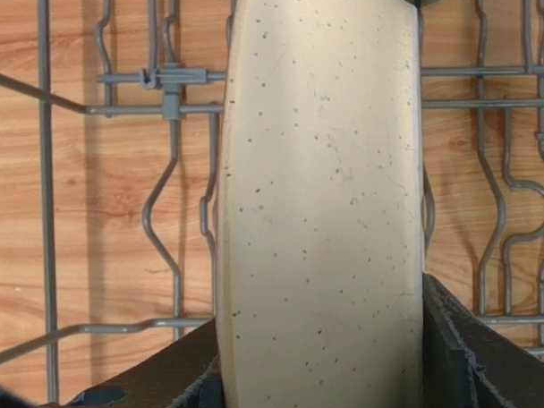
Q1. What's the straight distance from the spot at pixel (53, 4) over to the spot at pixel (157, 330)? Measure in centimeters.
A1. About 16.7 centimeters

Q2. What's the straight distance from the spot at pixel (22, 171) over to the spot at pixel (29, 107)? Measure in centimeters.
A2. About 3.1 centimeters

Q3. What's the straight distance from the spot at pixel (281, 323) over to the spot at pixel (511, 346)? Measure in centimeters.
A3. About 3.8 centimeters

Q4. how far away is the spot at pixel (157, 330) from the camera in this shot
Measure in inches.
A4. About 11.4 inches

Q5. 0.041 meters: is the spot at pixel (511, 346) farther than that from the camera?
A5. Yes

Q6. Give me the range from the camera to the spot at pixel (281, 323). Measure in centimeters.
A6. About 9.0 centimeters

